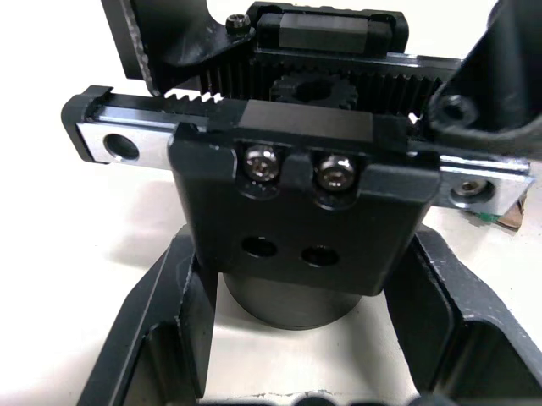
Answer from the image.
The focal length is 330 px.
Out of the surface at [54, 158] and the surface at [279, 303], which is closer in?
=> the surface at [279, 303]
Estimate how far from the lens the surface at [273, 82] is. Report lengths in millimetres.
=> 68 mm
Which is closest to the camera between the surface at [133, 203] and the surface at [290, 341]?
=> the surface at [290, 341]
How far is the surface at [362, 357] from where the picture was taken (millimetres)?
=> 88 mm
